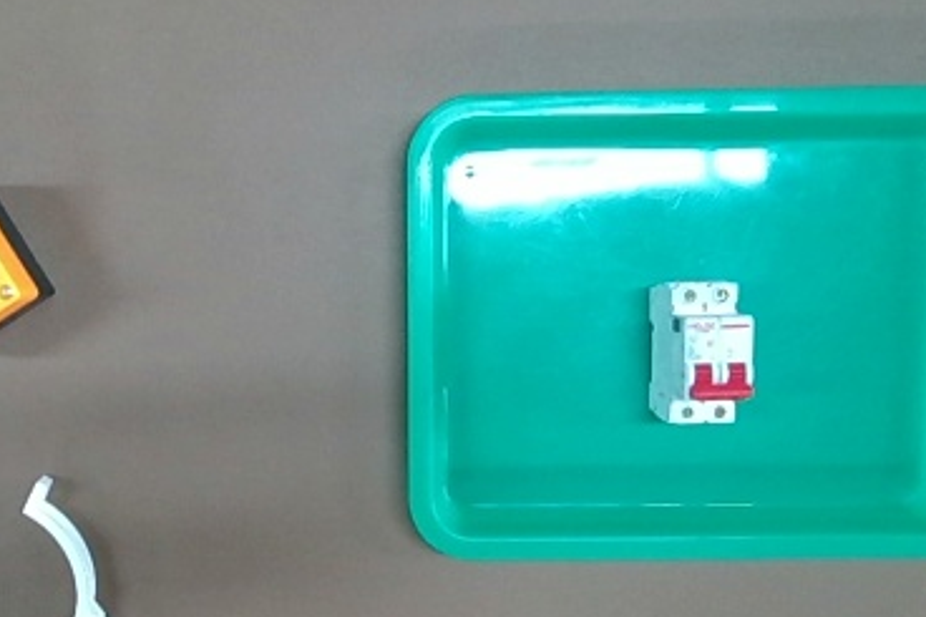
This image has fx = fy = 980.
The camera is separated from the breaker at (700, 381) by 506 mm.
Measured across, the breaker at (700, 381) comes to 56 mm.
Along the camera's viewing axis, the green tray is 560 mm out.
